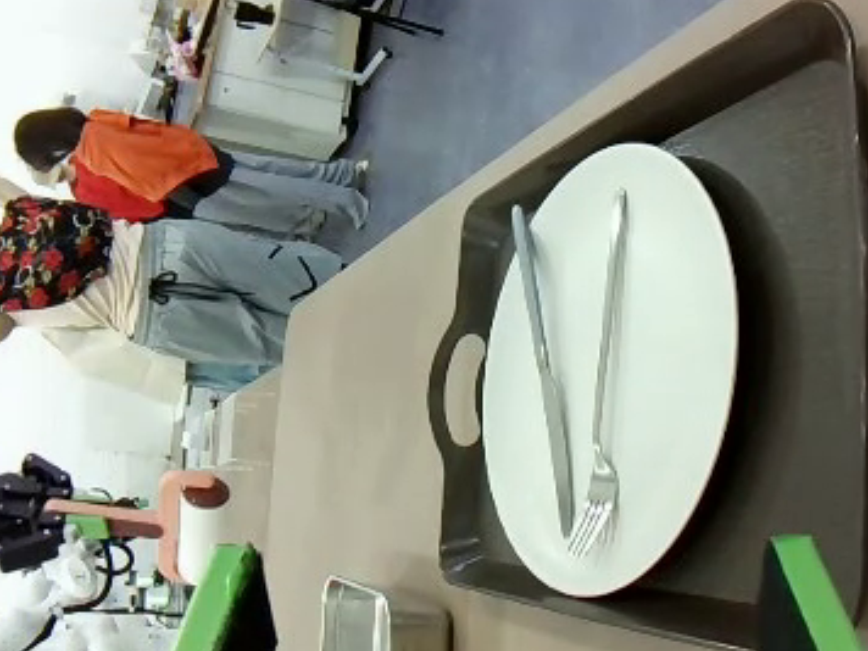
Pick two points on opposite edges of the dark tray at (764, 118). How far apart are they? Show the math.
True size ≈ 29.6 cm
Edges: (653, 88), (653, 630)
Size in the image = 630 − 88 = 542 px
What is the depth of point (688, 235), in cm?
45.0
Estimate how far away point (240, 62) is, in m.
4.062
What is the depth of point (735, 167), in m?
0.453
